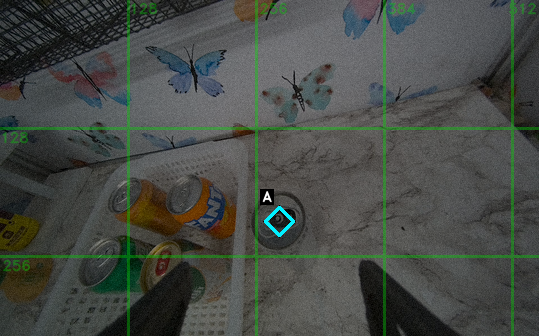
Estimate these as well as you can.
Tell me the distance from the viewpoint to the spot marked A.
6.9 inches
